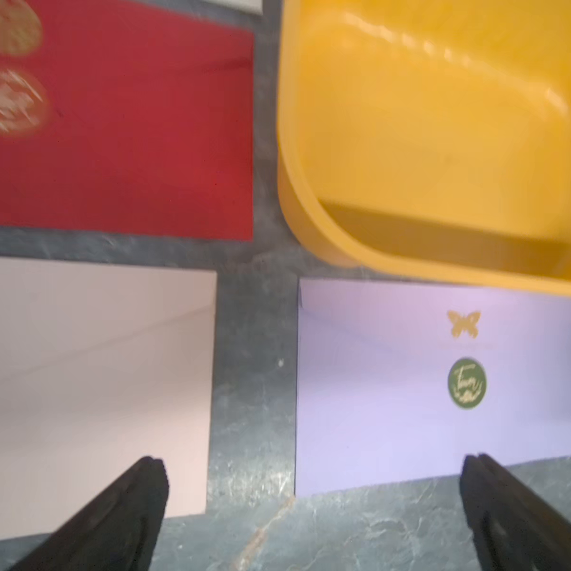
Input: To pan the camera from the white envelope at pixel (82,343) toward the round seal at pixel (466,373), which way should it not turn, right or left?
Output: Left
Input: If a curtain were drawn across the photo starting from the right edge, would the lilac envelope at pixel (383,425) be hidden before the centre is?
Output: Yes
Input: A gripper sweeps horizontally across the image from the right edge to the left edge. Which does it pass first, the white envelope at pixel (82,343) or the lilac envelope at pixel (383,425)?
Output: The lilac envelope
